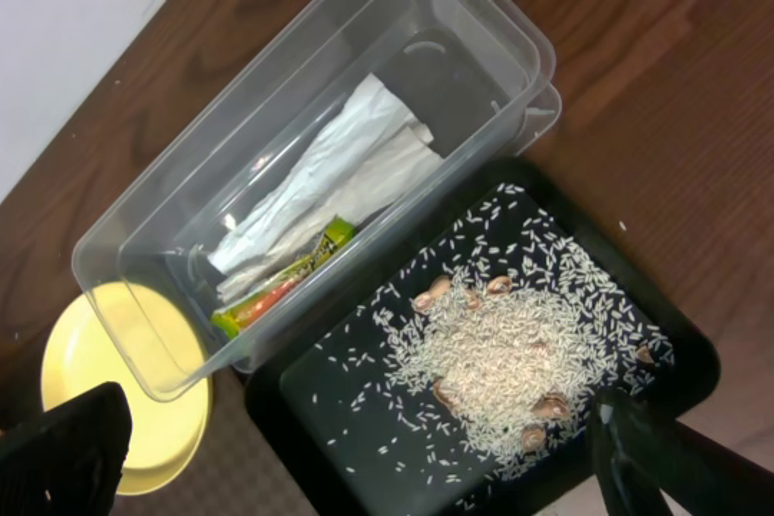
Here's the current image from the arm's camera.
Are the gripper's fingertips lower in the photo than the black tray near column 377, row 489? No.
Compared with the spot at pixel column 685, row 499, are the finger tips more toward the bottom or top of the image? The finger tips are closer to the top edge than the spot at pixel column 685, row 499.
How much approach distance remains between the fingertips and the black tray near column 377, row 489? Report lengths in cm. Around 17.7 cm forward.
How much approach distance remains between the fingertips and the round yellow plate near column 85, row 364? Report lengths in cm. Around 28.7 cm forward.
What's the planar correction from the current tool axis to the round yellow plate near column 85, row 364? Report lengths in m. Go 0.259 m left and 0.208 m down.
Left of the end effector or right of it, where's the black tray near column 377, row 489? Right, I think.
